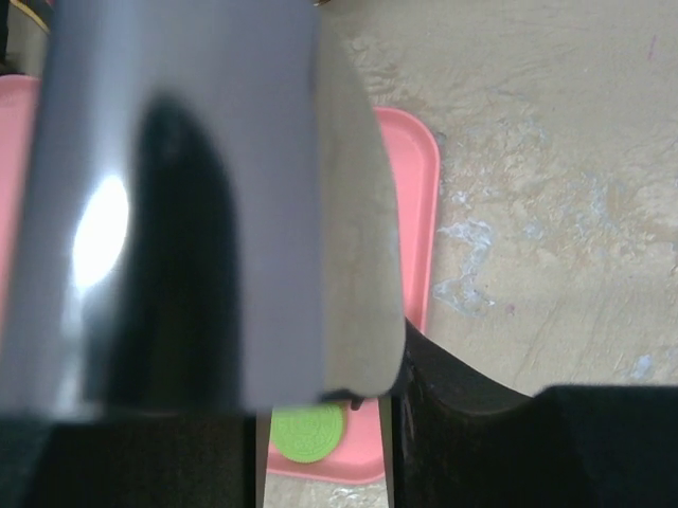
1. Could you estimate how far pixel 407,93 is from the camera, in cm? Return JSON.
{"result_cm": 29.5}
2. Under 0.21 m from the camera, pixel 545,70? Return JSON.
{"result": false}
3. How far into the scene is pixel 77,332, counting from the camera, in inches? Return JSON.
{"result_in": 1.8}
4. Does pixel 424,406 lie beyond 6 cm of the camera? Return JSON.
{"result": true}
